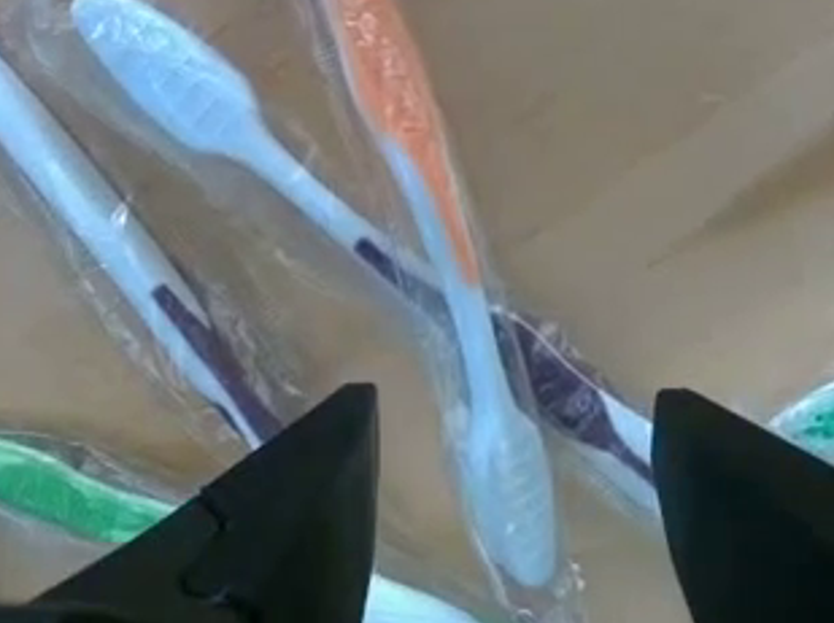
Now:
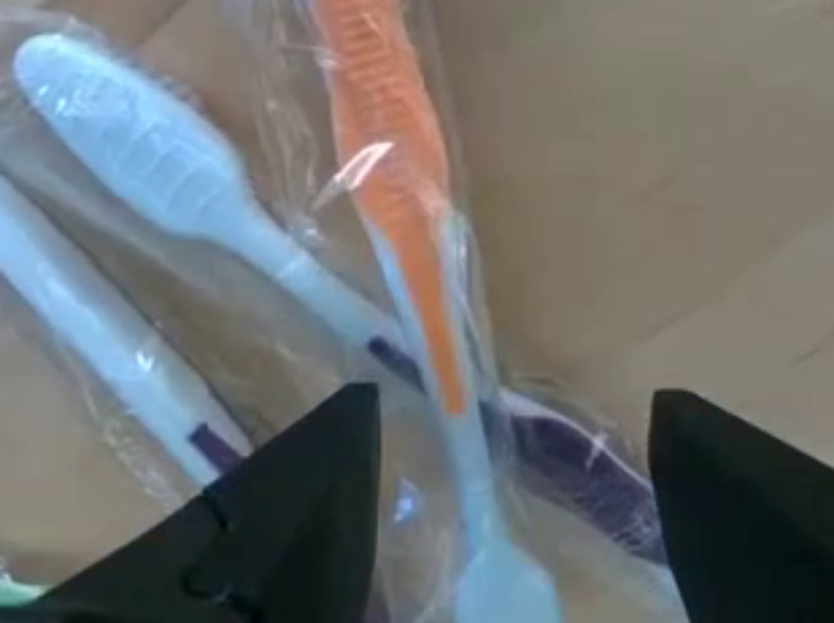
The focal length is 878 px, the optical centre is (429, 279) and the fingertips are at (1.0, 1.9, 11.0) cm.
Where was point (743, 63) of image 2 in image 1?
[606, 12]
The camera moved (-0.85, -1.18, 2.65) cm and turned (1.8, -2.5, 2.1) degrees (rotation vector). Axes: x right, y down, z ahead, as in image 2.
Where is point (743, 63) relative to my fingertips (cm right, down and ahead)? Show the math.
In image 1: (606, 12)
Lens distortion: small
Corrected for the turn = (606, 12) rotated by (-1.8, 2.5, -2.1) degrees = (635, 32)
Parallax in x = 635 - 743 = -108 px
Pixels from centre = 635 - 429 = 206 px
Depth = (focal length * move right - pixels from centre * move ahead) / parallax = (878 * (-0.85) - 206 * 2.65) / (-108) = (-746.3 - 545.9) / (-108) = -1292.2 / (-108) = 12.0 cm
Right of the camera = (x - centre x) * depth / focal length = (743 - 429) * 12.0 / 878 = 4.3 cm
Down from the camera = (y - centre y) * depth / focal length = (63 - 279) * 12.0 / 878 = -3.0 cm
Offset = (right, down, depth) - fingertips = (4.3, -3.0, 12.0) - (1.0, 1.9, 11.0) = (3.3, -4.9, 1.0) cm
If I closed now, would that point be between the fingertips? no
